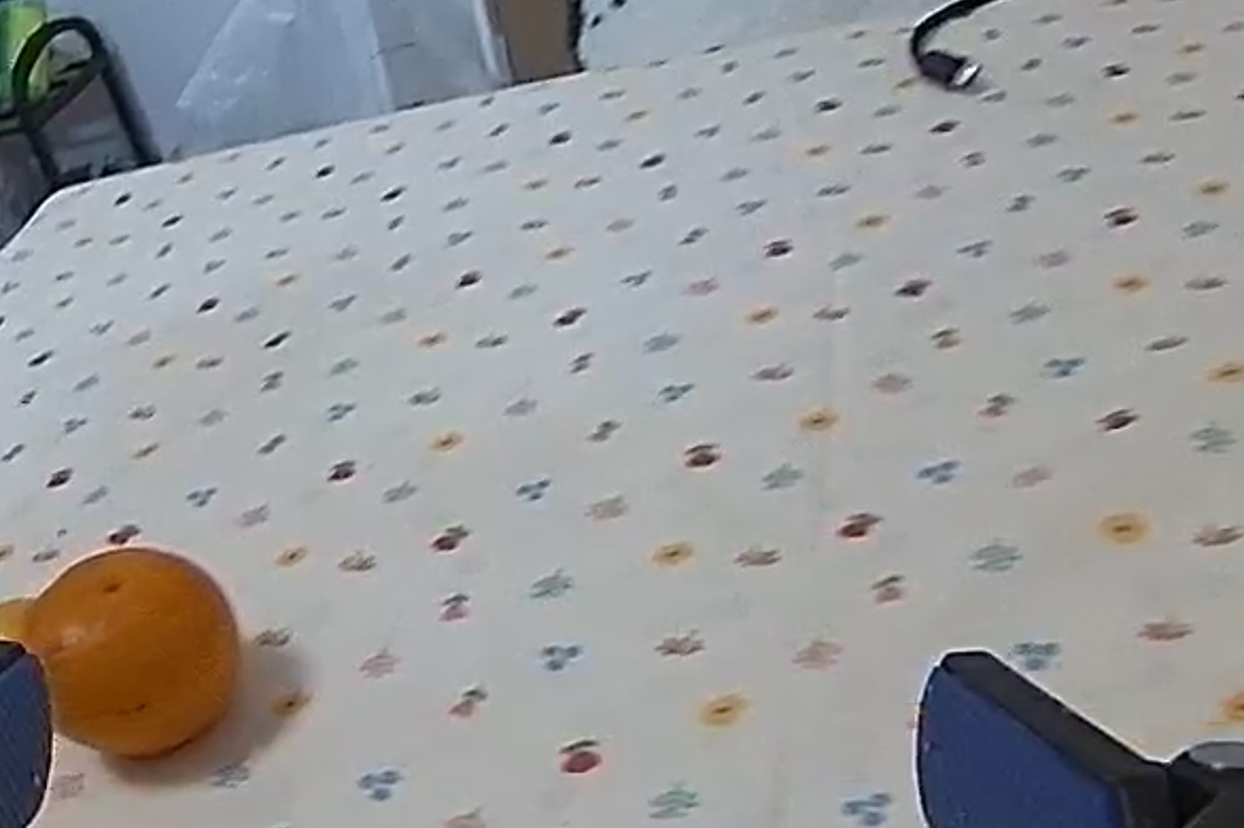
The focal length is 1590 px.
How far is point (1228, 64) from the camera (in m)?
0.421
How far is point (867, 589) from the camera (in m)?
0.283
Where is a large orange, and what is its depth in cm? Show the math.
Pixel: (130, 635)
Endpoints: (75, 563), (179, 745)
Apparent size = √((179 − 75)² + (745 − 563)²) = 210 px
True size ≈ 4.1 cm
Depth = focal length × true size / apparent size = 1590 × 4.1 / 210 = 31.0 cm
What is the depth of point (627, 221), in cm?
44.8
